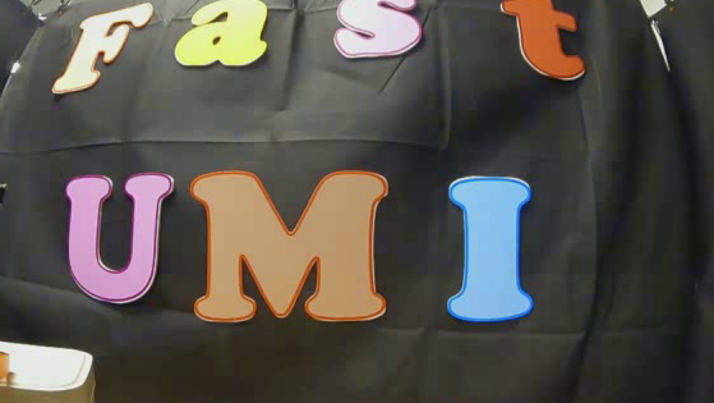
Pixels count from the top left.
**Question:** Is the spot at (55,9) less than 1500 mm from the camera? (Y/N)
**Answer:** Y.

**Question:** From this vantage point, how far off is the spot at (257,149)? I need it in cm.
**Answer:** Approximately 68.6 cm.

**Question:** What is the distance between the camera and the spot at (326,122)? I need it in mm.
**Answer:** Approximately 690 mm.

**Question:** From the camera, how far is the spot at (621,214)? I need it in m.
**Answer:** Approximately 0.636 m.

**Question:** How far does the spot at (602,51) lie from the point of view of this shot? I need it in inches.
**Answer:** Approximately 29.2 in.

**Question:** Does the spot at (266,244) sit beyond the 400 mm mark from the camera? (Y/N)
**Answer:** Y.

